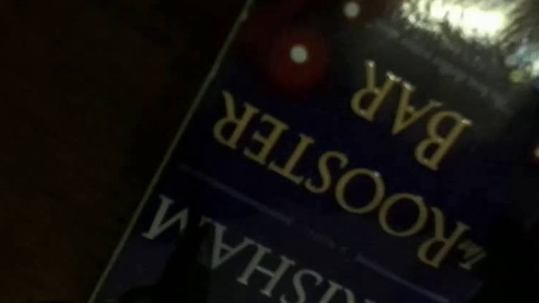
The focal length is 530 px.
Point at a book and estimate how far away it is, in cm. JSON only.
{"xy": [452, 37], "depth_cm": 13.6}
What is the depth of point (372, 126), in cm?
14.4
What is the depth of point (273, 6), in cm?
13.5
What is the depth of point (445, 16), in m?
0.135
